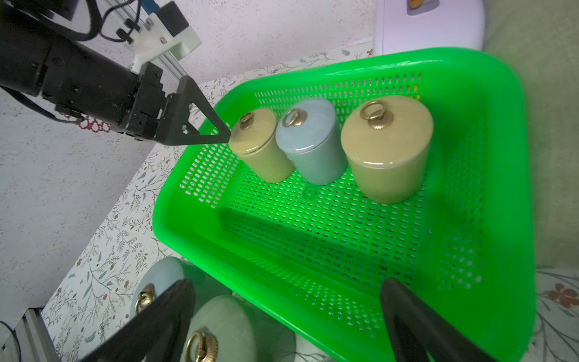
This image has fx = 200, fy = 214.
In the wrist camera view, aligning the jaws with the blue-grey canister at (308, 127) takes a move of 0.9 in to the right and 1.2 in up.
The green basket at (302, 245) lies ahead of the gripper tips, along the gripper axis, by 5.6 in.
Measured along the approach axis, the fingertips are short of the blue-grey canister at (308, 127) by 6.8 in.
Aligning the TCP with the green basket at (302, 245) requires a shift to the right.
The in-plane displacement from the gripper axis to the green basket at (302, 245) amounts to 0.8 in to the right and 4.3 in down.
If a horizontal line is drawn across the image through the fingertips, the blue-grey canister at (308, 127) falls above it.
